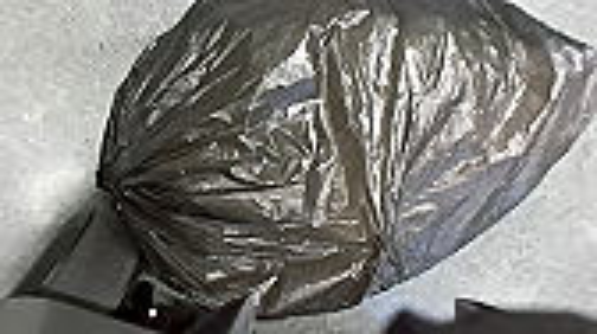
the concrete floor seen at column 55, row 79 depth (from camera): 0.315m.
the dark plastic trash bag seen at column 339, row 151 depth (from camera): 0.183m.
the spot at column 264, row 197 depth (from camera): 0.193m.
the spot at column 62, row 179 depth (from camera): 0.343m.
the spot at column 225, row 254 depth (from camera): 0.220m.
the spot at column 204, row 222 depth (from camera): 0.212m.
